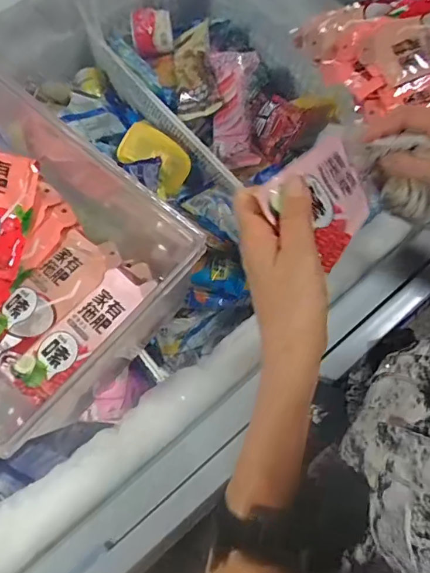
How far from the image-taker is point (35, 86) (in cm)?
72.7

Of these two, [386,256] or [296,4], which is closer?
[386,256]

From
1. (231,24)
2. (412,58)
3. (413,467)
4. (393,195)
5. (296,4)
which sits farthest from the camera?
(231,24)

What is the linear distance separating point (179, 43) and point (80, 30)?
0.157 m

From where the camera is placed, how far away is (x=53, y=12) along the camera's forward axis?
0.674 metres

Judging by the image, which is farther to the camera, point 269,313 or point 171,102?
point 171,102

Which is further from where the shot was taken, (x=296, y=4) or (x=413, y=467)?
(x=296, y=4)

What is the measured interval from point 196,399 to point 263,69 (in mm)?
579

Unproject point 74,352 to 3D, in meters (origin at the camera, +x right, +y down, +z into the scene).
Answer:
(-0.127, 0.060, 0.408)

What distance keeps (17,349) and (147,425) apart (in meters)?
0.148

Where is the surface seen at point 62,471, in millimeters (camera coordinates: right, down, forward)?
(-154, 187, 456)

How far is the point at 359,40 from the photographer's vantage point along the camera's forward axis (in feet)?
1.642

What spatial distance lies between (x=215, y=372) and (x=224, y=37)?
583 millimetres

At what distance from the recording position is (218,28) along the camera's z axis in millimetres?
742

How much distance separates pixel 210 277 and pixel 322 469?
298 mm

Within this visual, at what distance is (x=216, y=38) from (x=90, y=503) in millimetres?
722

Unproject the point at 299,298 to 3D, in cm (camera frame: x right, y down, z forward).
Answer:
(5.0, 0.7, 26.9)

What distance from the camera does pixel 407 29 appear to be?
19.52 inches

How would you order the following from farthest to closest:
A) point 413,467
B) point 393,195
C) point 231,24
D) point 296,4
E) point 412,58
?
point 231,24, point 296,4, point 412,58, point 393,195, point 413,467

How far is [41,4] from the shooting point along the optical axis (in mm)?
658

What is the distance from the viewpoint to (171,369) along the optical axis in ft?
1.974

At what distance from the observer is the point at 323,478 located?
367 millimetres

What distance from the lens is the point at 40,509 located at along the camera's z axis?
0.439m
